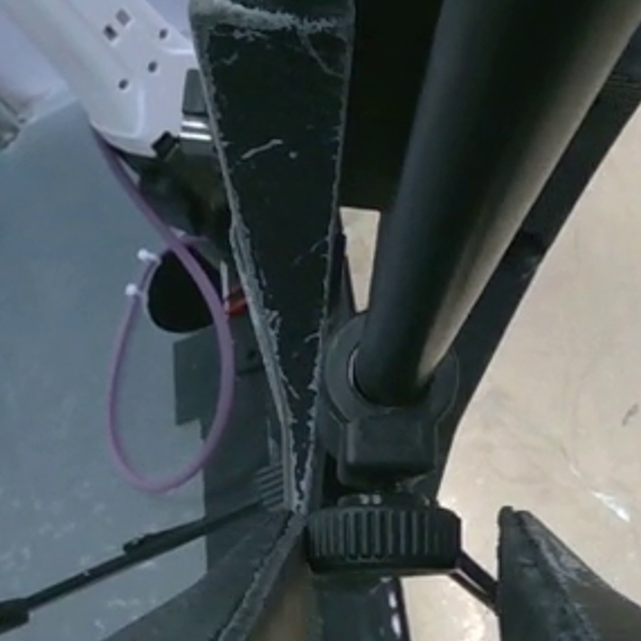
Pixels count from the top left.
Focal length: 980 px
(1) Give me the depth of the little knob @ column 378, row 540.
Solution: 13.1 centimetres
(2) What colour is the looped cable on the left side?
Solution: Purple
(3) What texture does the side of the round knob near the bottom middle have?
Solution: Vertical ridges
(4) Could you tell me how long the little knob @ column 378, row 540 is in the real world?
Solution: 2.1 centimetres
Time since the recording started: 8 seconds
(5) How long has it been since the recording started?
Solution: It has been 8 seconds since the recording started.
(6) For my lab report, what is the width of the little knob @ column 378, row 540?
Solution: 1.1 centimetres
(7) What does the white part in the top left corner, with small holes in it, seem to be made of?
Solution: Hard plastic
